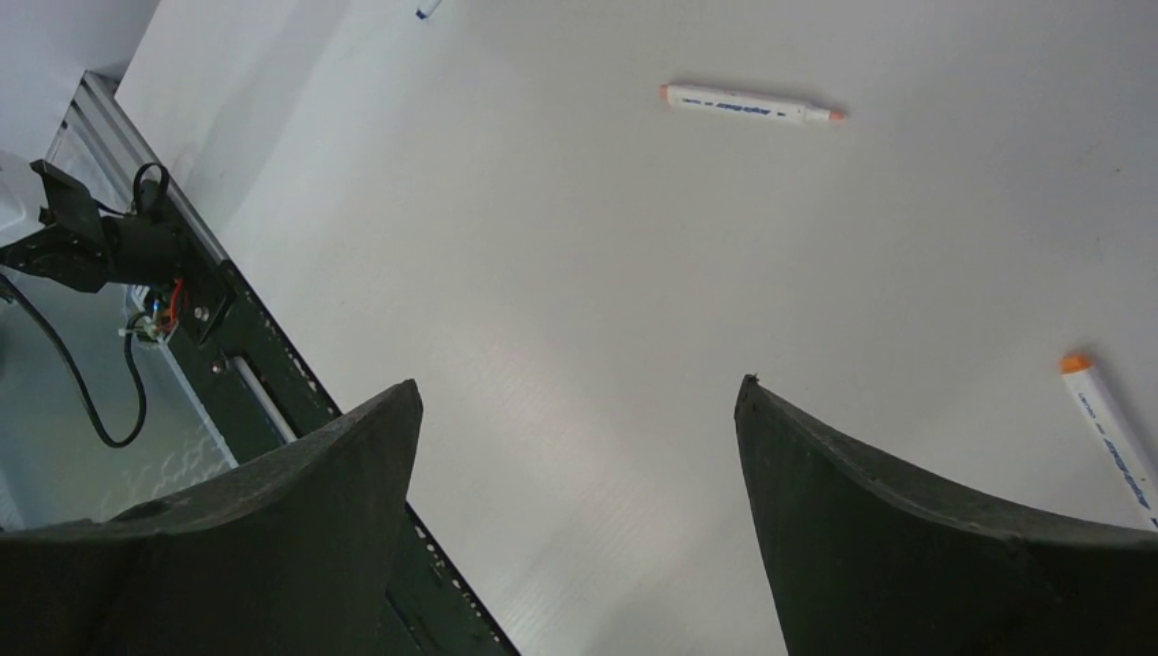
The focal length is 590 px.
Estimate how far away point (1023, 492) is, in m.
0.290
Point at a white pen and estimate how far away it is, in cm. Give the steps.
Location: (781, 110)
Opposite edges: (660, 93), (843, 118)
Size in pixels = √((843 − 660)² + (118 − 93)²) = 185 px
Real size ≈ 11.2 cm
Distance = focal length × real size ÷ size in pixels = 590 × 11.2 ÷ 185 = 35.7 cm
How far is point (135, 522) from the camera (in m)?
0.067
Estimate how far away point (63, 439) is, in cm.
67.9
